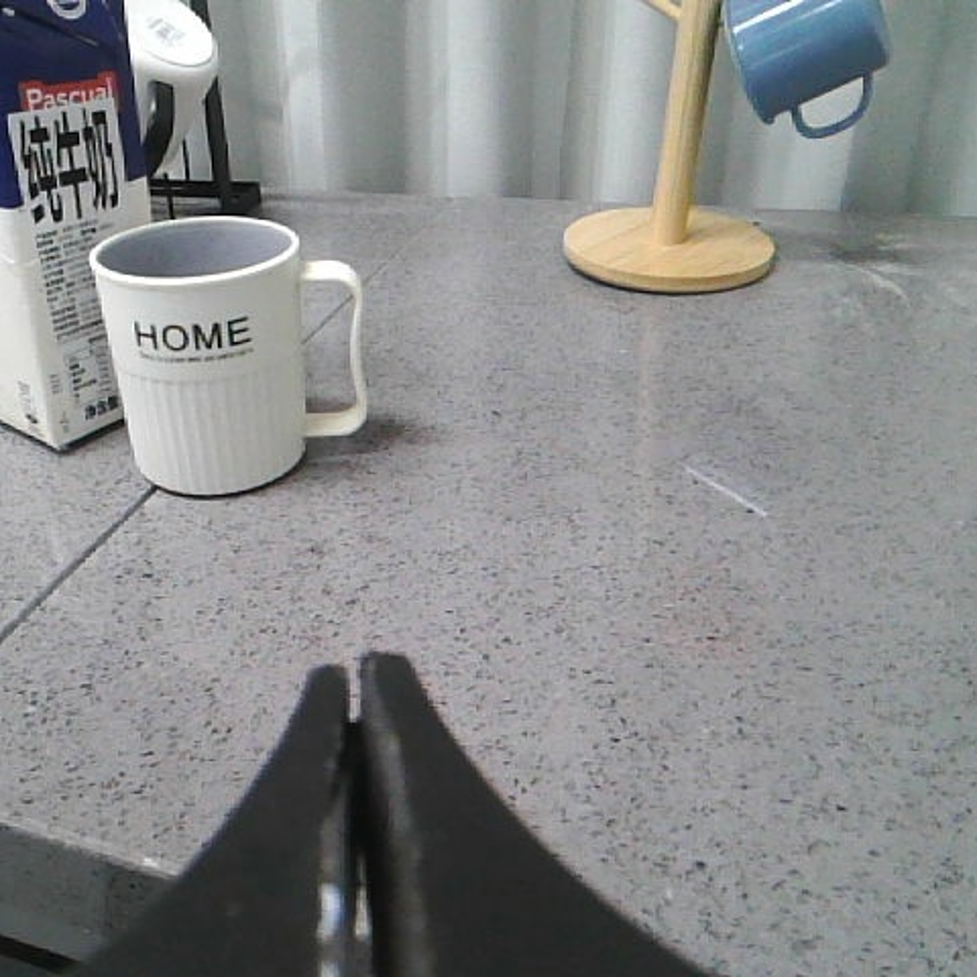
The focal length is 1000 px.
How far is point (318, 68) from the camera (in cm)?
78.5
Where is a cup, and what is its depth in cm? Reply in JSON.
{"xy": [200, 294], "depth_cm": 36.8}
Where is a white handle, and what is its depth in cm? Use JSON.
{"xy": [340, 422], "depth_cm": 44.0}
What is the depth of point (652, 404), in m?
0.47
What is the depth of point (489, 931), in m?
0.06
